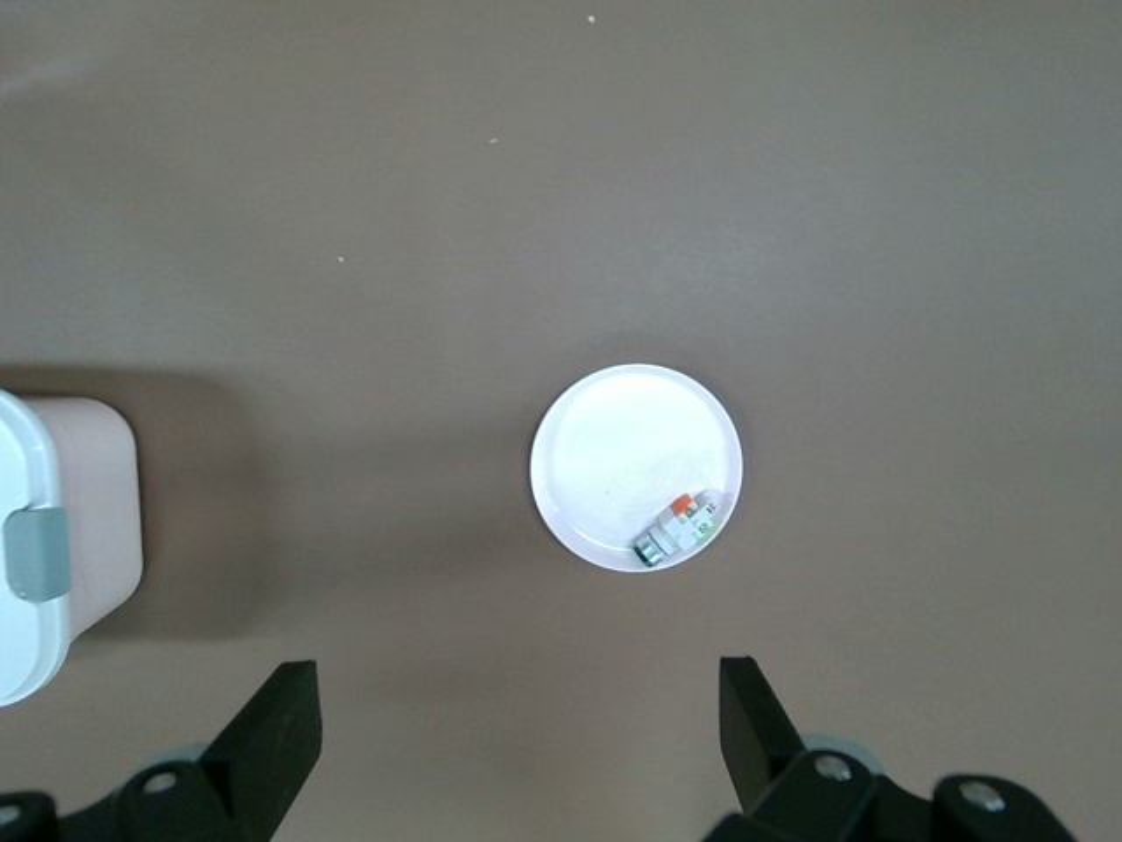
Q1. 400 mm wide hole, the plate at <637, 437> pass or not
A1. Yep.

